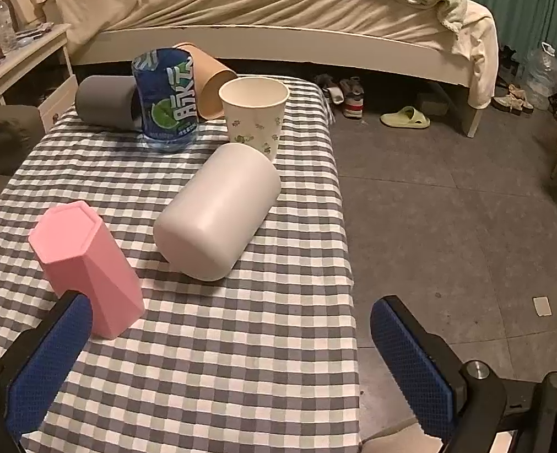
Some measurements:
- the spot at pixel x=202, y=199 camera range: 9.7 inches
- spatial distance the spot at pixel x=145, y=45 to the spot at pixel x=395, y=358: 54.5 inches
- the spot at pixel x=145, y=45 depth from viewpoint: 44.2 inches
